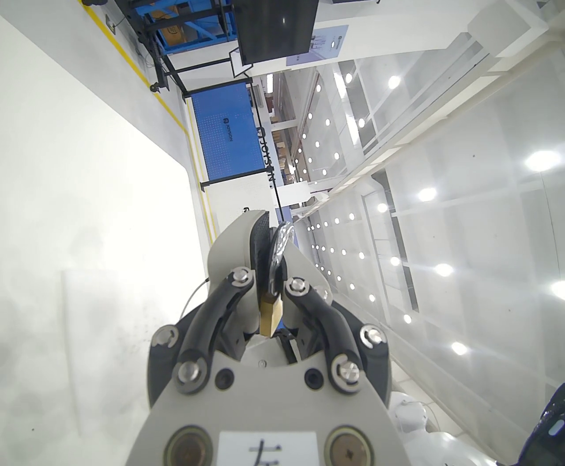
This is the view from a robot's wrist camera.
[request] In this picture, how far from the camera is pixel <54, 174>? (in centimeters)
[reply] About 25 cm from the camera.
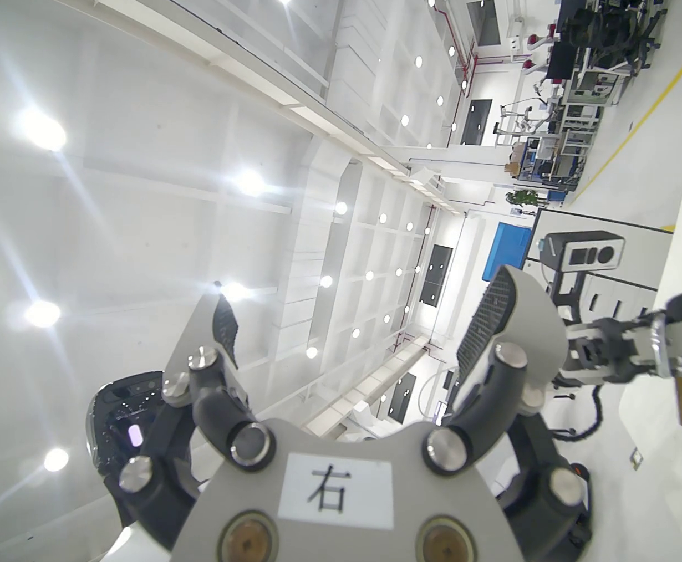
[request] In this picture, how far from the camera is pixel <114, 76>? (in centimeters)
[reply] About 211 cm from the camera.
